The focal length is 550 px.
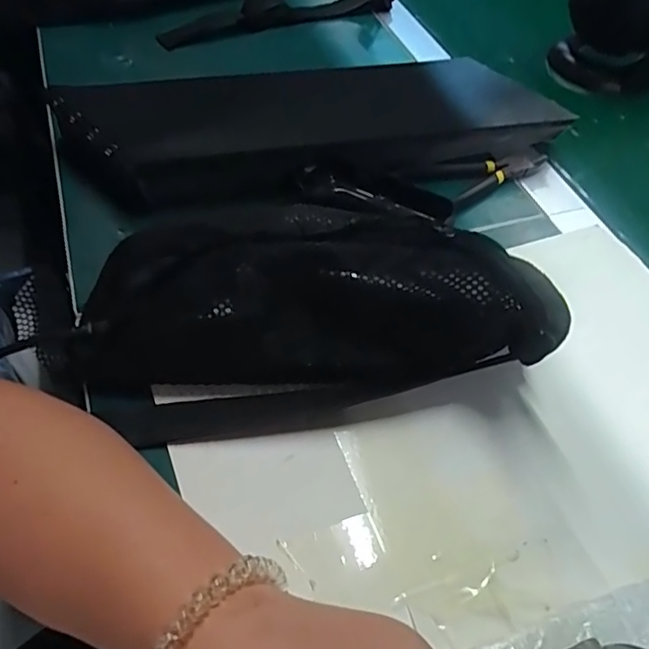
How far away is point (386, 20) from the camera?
2.026 ft

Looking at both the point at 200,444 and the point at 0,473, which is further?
the point at 200,444

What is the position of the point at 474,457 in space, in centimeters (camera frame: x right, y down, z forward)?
(8.2, 7.3, 30.4)

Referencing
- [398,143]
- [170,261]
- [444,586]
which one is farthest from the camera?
[398,143]

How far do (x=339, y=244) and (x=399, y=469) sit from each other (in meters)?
0.126

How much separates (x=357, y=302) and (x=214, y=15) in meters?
0.413

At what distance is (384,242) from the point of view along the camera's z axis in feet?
1.003

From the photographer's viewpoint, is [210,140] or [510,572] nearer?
[510,572]

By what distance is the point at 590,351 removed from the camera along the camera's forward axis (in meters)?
0.353

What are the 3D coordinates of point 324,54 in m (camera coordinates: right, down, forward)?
(0.000, -0.295, 0.606)

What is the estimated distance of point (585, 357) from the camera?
35.0cm

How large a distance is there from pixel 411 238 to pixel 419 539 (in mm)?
159

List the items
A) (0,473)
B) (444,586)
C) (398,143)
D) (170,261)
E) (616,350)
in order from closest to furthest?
(0,473), (444,586), (170,261), (616,350), (398,143)

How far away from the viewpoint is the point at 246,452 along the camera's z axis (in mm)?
299

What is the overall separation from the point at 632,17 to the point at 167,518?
1.928 ft

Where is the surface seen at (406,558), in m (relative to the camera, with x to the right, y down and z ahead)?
(0.040, 0.115, 0.272)

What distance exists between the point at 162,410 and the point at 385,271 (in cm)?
14.7

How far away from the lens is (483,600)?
0.260 metres

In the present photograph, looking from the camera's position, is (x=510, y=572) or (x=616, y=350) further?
(x=616, y=350)

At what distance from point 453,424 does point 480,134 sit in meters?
0.247

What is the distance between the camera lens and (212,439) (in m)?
0.300

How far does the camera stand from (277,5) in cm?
57.3

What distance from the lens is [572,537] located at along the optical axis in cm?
28.2
